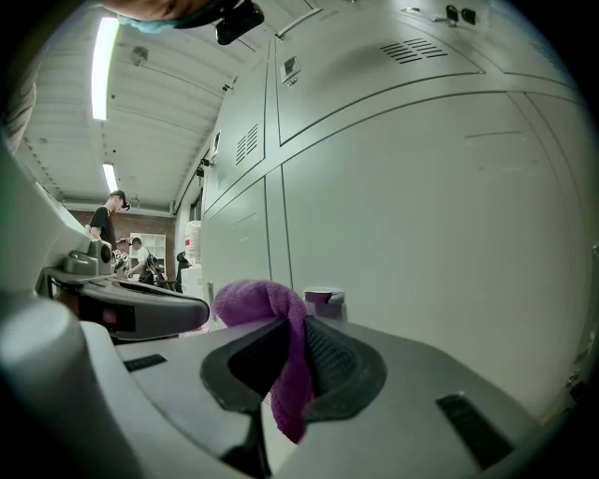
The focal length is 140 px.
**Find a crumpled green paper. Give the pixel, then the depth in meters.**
crumpled green paper not visible

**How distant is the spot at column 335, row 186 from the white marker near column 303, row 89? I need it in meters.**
not in the image

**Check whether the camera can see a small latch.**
yep

